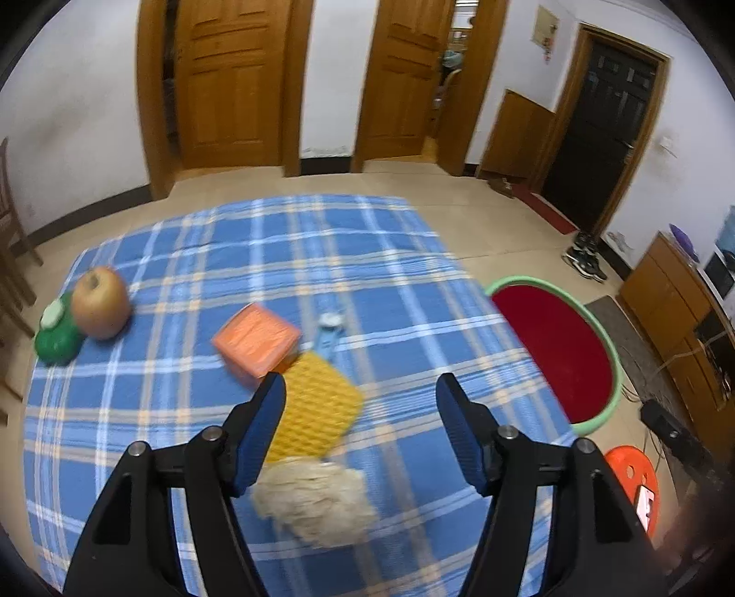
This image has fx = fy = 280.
- From where this photo was taken, how far away is point [168, 127] in mm? Reply in plain English.
- Point [168, 127] sits about 1468 millimeters away.
- From where this photo was taken, how far away is point [378, 400] in mm? Reply in plain English.
- Point [378, 400] sits about 209 millimeters away.
- From where this photo was taken, how far away is point [562, 165] in mm? Reply in plain English.
- Point [562, 165] sits about 2013 millimeters away.
